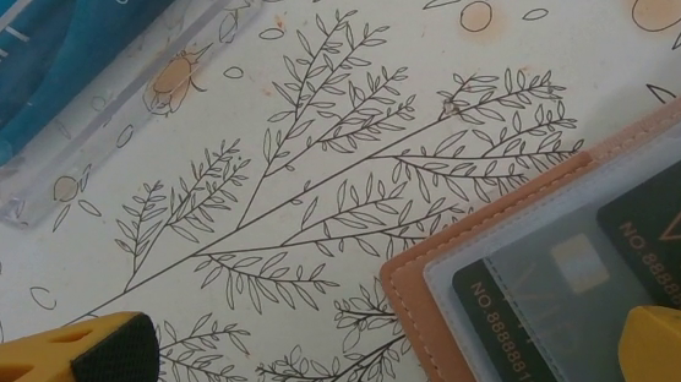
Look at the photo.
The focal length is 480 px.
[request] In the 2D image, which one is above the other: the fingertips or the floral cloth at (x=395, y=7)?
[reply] The floral cloth at (x=395, y=7).
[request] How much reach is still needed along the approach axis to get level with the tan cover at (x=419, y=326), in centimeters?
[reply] About 1.7 cm.
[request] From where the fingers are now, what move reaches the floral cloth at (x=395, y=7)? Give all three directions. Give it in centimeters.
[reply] Right 0.2 cm; up 5.2 cm; forward 6.5 cm.
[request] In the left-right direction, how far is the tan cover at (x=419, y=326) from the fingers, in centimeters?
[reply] Right 0.8 cm.
